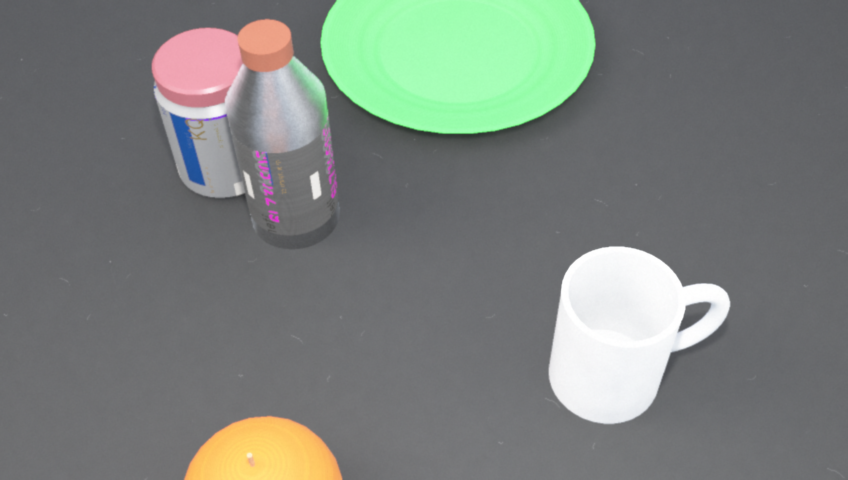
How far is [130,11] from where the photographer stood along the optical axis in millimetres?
824

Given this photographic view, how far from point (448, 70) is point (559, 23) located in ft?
0.33

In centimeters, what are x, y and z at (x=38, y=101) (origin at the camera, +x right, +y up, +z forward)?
(-29.4, 10.6, 75.8)

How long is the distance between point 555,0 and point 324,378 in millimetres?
380

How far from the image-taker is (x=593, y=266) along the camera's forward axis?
563 millimetres

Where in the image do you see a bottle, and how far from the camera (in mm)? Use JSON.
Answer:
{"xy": [282, 140], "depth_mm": 585}

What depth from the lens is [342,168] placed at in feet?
2.33

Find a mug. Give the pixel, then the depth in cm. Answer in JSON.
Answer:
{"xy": [624, 313], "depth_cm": 60.0}

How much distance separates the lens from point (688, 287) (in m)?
0.55

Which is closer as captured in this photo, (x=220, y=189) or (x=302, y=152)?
(x=302, y=152)

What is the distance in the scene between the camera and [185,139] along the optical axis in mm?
647

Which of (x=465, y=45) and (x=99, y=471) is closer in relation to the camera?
(x=99, y=471)

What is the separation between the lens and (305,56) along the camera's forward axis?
0.79 m

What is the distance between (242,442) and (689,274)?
1.033 feet

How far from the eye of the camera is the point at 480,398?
59.4 cm

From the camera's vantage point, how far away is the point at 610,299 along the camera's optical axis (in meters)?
0.59

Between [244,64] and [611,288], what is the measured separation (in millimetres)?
249

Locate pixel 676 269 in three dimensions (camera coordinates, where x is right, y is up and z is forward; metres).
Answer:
(0.165, -0.019, 0.652)

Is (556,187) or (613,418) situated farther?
(556,187)
